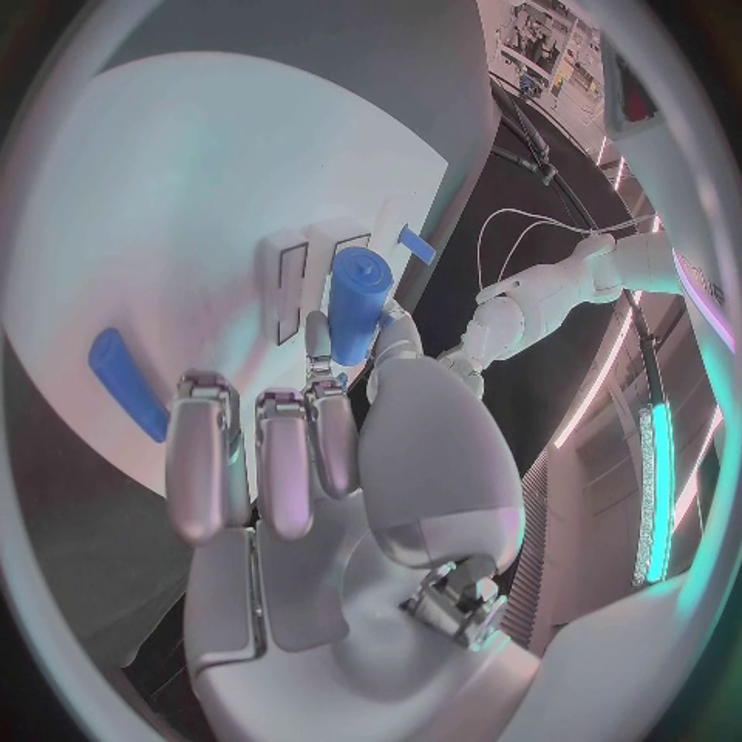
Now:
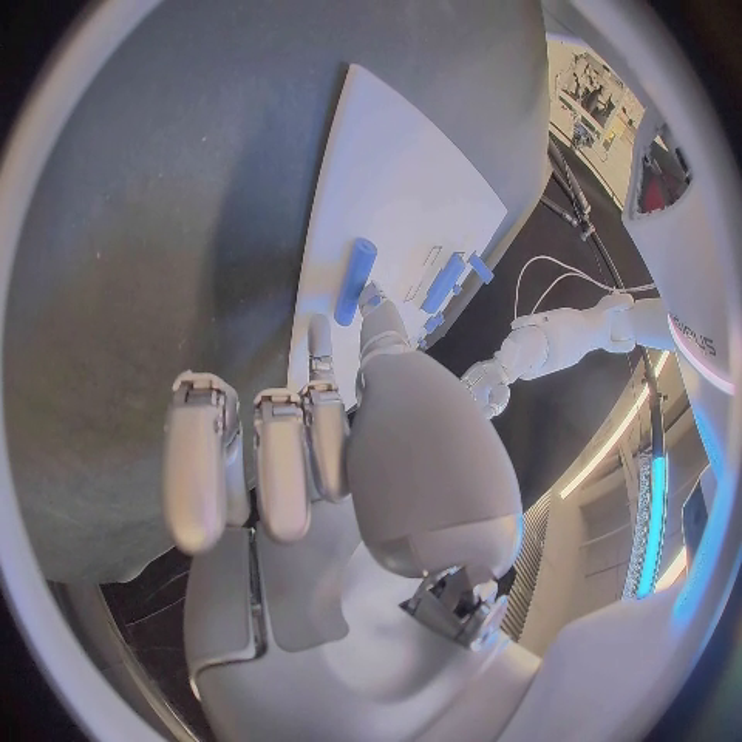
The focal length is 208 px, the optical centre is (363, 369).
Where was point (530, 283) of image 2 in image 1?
[494, 242]
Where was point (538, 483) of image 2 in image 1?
[532, 444]
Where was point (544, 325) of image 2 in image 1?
[516, 291]
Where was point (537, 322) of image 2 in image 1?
[506, 289]
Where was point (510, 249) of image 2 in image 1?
[466, 210]
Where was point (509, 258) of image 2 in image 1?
[466, 221]
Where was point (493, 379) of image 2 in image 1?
[464, 369]
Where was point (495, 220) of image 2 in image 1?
[432, 175]
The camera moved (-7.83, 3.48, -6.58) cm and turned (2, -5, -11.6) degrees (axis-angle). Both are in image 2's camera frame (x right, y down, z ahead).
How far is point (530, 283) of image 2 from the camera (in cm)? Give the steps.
Match in image 1: (494, 242)
Lens distortion: too large to triangulate
Depth ≈ 57.1 cm
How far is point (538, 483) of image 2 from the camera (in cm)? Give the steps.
Match in image 1: (532, 444)
Lens distortion: too large to triangulate
Depth ≈ 88.6 cm
